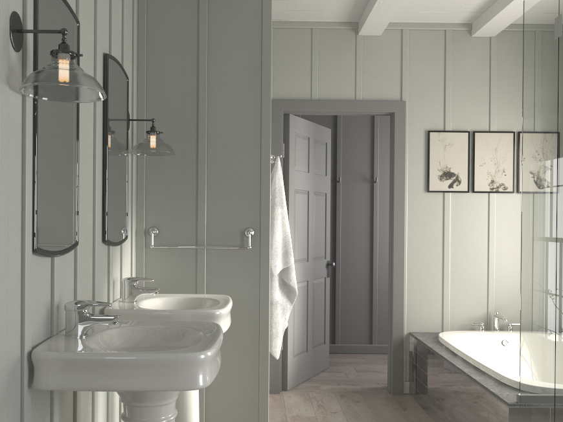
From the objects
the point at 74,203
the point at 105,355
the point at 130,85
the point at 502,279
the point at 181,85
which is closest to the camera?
the point at 105,355

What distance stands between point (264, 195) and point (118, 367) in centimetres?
176

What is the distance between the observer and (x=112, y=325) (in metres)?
1.88

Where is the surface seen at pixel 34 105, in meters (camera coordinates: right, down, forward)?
(-0.73, -0.31, 1.68)

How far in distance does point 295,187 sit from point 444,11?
1.64m

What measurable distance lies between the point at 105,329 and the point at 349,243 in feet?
12.6

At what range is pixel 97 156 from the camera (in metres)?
2.37

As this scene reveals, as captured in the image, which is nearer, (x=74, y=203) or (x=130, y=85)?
(x=74, y=203)

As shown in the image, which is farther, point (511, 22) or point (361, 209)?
point (361, 209)

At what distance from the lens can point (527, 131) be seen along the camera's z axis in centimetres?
262

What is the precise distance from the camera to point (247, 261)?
3252 mm

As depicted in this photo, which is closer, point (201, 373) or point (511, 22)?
point (201, 373)

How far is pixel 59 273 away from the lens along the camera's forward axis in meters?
1.95

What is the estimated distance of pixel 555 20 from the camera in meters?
2.39

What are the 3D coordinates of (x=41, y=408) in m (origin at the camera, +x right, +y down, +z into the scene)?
(-0.76, 0.63, 1.77)

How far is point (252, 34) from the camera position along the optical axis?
3280 mm

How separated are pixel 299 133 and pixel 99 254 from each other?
7.84ft

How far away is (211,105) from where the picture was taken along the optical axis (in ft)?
10.7

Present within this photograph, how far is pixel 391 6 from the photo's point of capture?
12.4ft

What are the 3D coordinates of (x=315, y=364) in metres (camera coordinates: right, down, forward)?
(0.28, 1.28, 4.76)

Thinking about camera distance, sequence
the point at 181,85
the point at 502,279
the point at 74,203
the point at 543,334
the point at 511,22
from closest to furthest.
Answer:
the point at 74,203 → the point at 543,334 → the point at 181,85 → the point at 511,22 → the point at 502,279

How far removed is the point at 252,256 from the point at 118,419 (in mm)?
1110

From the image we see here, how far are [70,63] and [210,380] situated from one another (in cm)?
100
